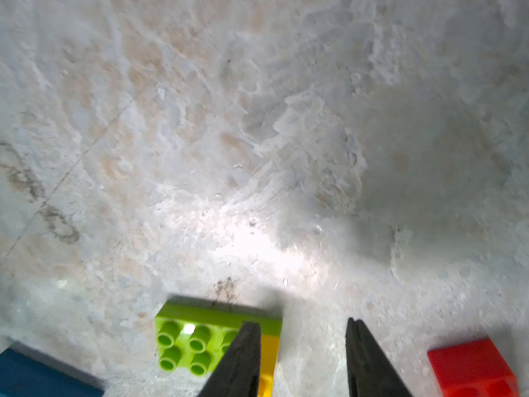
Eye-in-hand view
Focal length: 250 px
(1) A puck slides from the blue brick near x=15, y=388 horizontally toward the left border of the image. Will it go over the image's central vertical line?
(A) yes (B) no
Solution: (B) no
(2) When shrinking the frame from the left edge only, which survives the crop longest, the lime green brick near x=195, y=351 or the blue brick near x=15, y=388?
(A) the blue brick (B) the lime green brick
Solution: (B) the lime green brick
